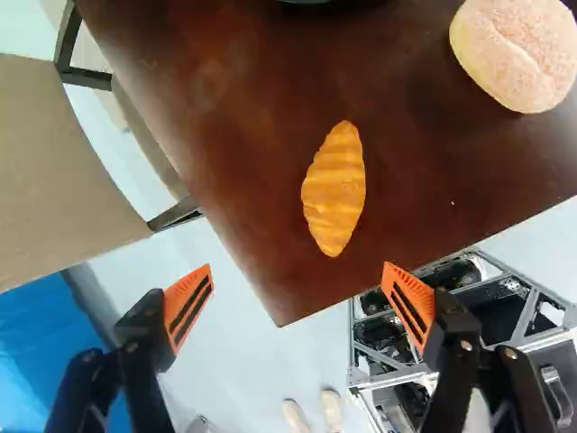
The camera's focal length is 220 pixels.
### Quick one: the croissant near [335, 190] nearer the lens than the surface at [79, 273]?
Yes.

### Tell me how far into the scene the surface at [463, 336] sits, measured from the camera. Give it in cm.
10.6

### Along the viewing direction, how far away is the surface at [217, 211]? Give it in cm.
29.6

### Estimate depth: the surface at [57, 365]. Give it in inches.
43.5

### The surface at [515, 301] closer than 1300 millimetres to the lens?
Yes.

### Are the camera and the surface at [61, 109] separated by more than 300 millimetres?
Yes.

